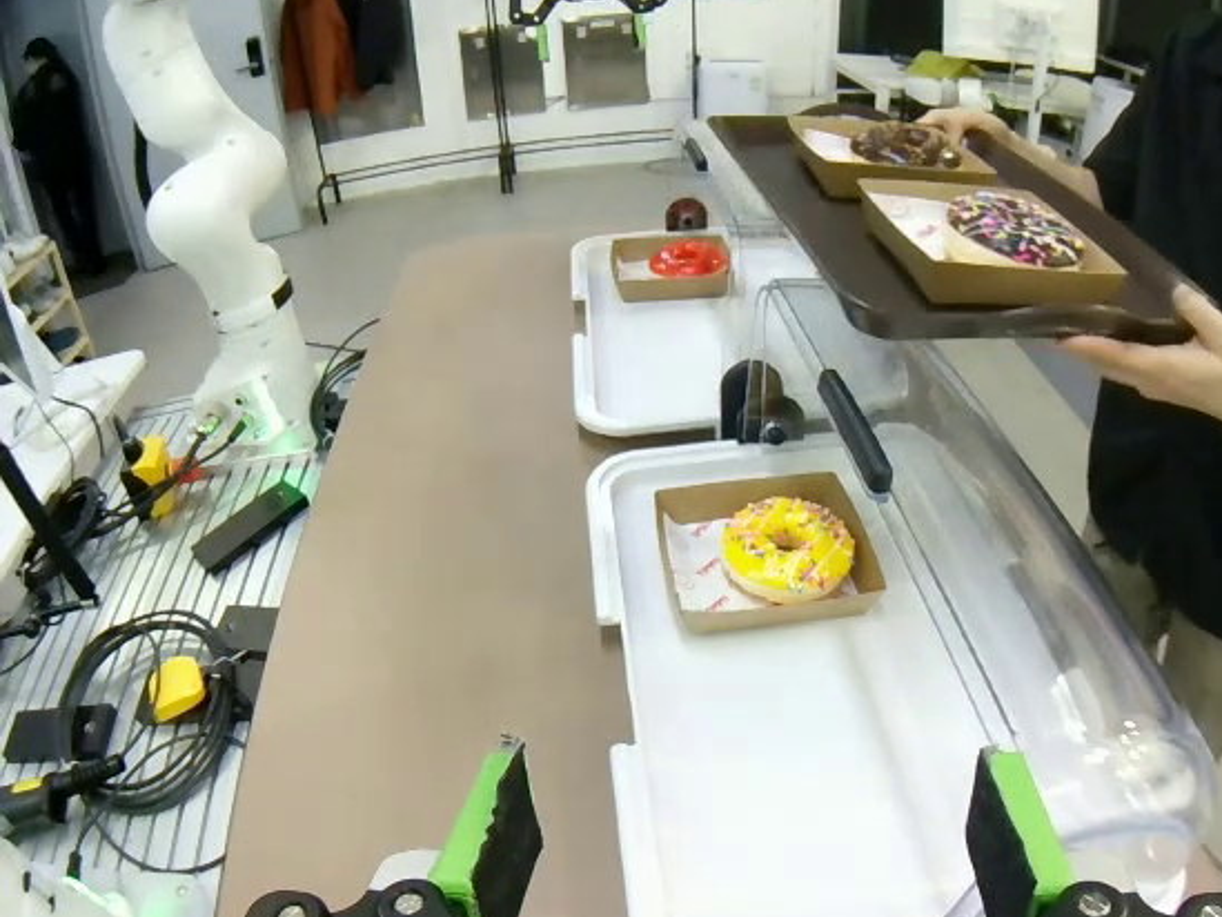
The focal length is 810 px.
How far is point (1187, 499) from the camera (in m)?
0.66
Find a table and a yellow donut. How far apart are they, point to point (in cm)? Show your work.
Table: at (334, 613), depth ≈ 56.5 cm
Yellow donut: at (786, 546), depth ≈ 56.9 cm
Offset across the image ≈ 34.2 cm
Depth offset = 56.9 - 56.5 = 0.4 cm
Straight-line distance = √(offset across the image² + depth offset²) = √(34.2² + 0.4²) = 34.2 cm
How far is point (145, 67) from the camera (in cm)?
62.4
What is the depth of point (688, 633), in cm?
54.0
